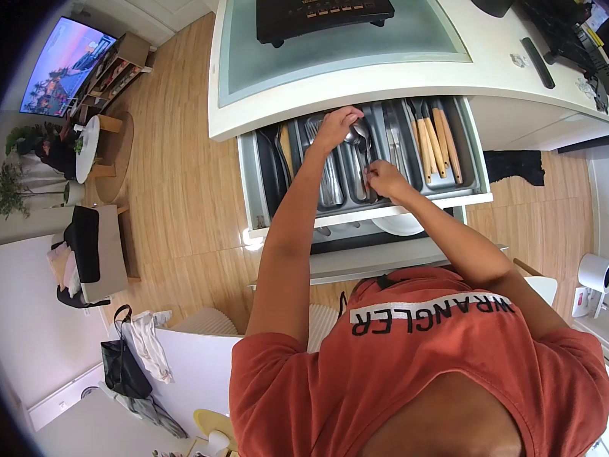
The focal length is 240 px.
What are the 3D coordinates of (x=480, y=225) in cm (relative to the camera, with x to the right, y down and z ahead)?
(97.9, -2.8, 104.4)

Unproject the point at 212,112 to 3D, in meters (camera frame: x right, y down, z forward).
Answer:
(-0.212, -0.260, 0.453)

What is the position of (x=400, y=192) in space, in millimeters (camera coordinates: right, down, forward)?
(156, -60, 359)

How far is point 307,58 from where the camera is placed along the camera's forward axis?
0.408m

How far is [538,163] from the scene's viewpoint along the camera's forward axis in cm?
86.3

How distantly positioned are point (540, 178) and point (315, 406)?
1.700 meters

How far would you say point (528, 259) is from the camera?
922 mm

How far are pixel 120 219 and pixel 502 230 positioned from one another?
2927mm

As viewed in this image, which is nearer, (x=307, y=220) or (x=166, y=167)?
(x=307, y=220)

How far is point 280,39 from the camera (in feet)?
1.288

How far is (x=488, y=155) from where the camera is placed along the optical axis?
0.957 m

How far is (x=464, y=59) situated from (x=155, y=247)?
2.148 meters

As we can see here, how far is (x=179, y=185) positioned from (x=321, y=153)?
4.857 ft

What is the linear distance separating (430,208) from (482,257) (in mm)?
113

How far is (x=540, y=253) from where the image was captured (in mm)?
900

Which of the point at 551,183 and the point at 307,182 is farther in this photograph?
the point at 551,183

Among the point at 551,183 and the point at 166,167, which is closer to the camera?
the point at 551,183

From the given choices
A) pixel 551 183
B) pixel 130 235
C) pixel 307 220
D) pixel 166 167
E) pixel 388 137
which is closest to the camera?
pixel 307 220

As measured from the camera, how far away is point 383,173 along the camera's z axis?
385 mm

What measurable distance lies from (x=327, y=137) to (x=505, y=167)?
1.234 metres

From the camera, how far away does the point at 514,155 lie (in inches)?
35.42

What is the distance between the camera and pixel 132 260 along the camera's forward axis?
1.785 meters

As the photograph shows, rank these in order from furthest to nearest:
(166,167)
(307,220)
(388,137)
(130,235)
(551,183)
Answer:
(130,235)
(166,167)
(551,183)
(388,137)
(307,220)
